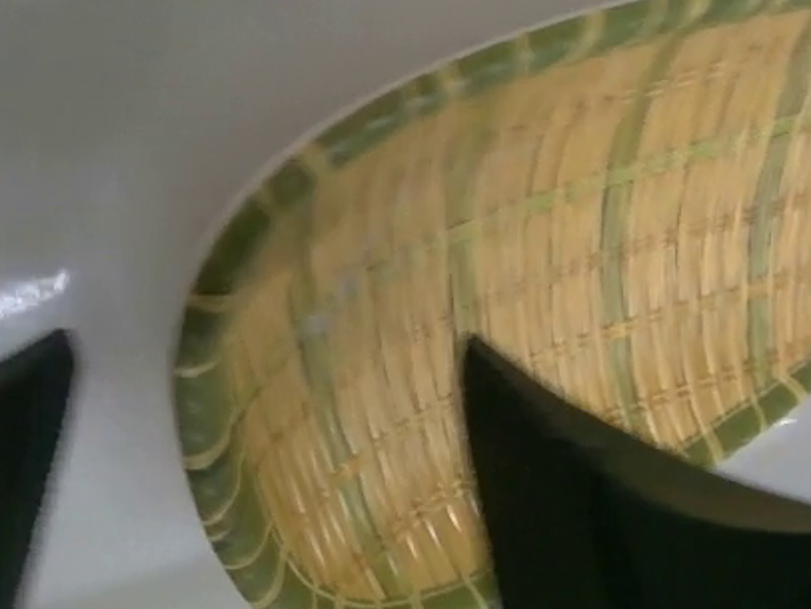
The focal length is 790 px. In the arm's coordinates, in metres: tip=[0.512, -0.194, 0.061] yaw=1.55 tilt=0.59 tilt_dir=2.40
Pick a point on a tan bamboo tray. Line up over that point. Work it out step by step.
Tan bamboo tray: pixel (624, 194)
Going straight down, the gripper lands at: (250, 328)
Error right in the image ~ 0.103 m
Error up in the image ~ 0.009 m
Image right, in the arm's axes = (cos(yaw), sin(yaw)) = (cos(1.55), sin(1.55)) = (0.021, 1.000)
Image up, in the arm's axes = (-sin(yaw), cos(yaw)) = (-1.000, 0.021)
Move = error right * image right + error up * image up = 0.103 * (0.021, 1.000) + 0.009 * (-1.000, 0.021) = (-0.007, 0.103) m
New position = tip + move = (0.512, -0.194) + (-0.007, 0.103) = (0.505, -0.091) m
Length of the move = sqrt((-0.007)**2 + 0.103**2) = 0.103 m
Lined up before moving (within 0.02 m)? 0.103 >= 0.02, so no
